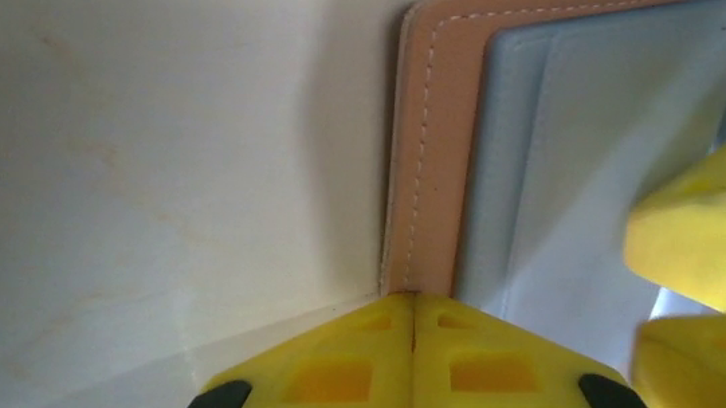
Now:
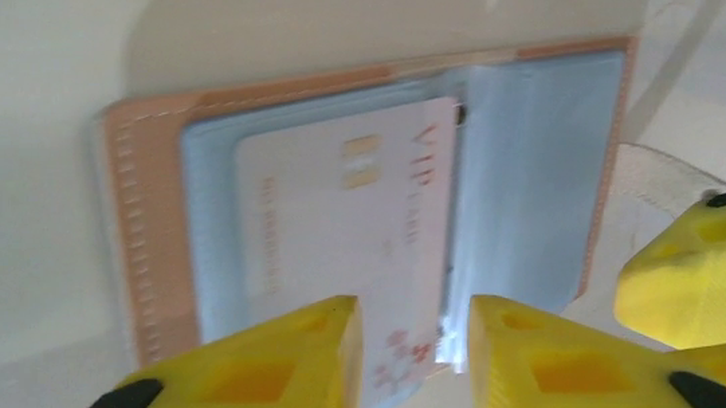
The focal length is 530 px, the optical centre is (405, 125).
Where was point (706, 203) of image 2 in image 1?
moved
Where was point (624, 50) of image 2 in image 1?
out of view
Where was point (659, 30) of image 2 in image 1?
out of view
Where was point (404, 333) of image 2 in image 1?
hidden
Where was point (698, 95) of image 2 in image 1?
out of view
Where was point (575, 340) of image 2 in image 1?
on the gripper
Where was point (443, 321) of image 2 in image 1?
hidden
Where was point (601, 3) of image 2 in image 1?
out of view
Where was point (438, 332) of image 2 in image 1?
hidden
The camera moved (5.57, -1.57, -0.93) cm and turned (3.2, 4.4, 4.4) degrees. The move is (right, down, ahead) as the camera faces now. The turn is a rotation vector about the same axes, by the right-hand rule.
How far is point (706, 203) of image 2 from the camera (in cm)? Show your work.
Same point in image 1: it moved, so can't triangulate
Estimated depth ~ 14.3 cm
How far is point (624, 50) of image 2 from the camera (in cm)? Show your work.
Same point in image 1: out of view, so can't triangulate
Estimated depth ~ 17.8 cm
